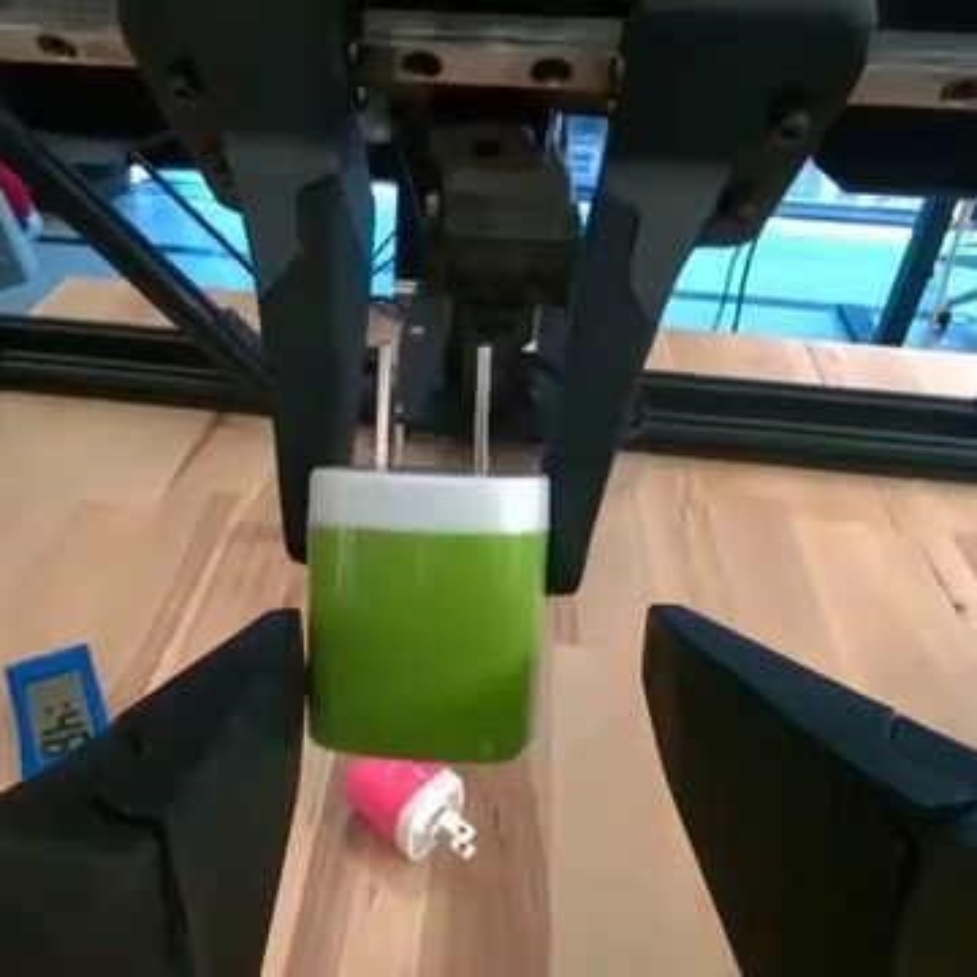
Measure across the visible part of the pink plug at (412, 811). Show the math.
True size ≈ 4.0 cm
Endpoints: (354, 811), (462, 811)
Size in pixels = 462 - 354 = 108 px
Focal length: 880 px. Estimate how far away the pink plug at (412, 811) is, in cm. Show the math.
Depth = focal length · true size / size in pixels = 880 · 4.0 / 108 = 32.6 cm
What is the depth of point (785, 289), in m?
2.905
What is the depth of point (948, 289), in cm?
278.5
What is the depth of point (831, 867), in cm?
6.8
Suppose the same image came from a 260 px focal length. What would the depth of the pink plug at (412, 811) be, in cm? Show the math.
Depth = focal length · true size / size in pixels = 260 · 4.0 / 108 = 9.6 cm
